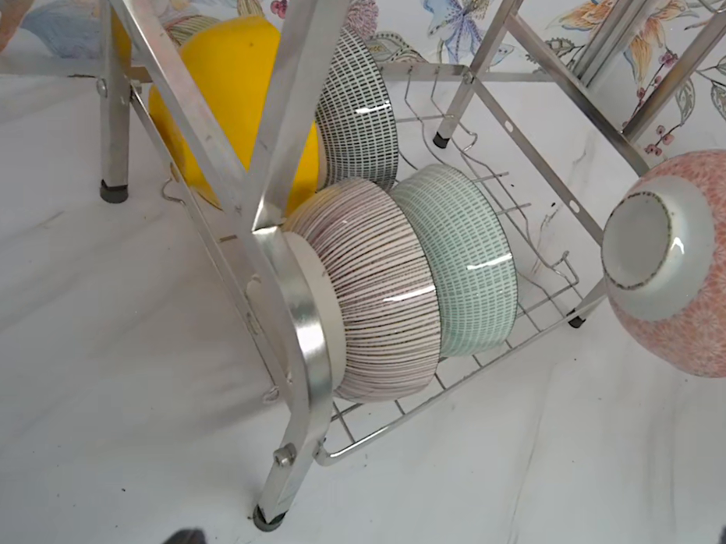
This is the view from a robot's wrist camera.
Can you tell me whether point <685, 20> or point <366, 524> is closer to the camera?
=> point <366, 524>
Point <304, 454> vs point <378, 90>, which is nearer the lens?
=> point <304, 454>
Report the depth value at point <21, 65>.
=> about 467 mm
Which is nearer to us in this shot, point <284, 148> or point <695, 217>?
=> point <284, 148>
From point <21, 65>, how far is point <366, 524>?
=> about 419 mm
